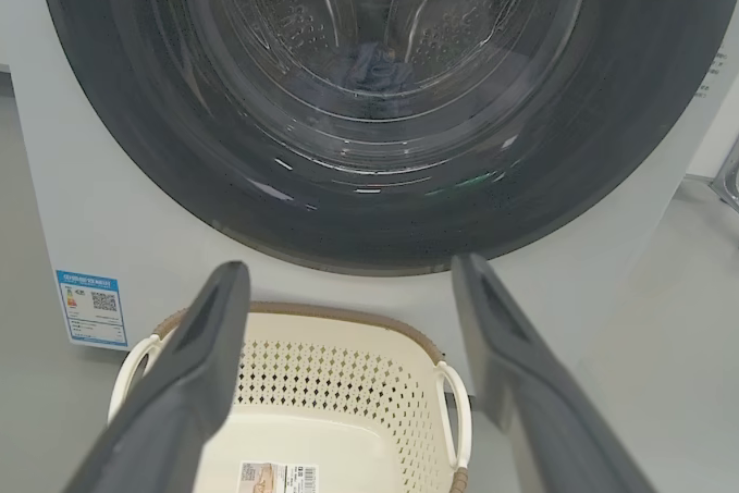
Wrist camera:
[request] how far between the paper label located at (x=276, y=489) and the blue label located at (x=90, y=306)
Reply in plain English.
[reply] The distance is about 27.1 cm.
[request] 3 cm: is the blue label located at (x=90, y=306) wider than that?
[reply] Yes
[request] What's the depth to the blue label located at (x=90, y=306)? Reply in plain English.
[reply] Depth: 56.1 cm.
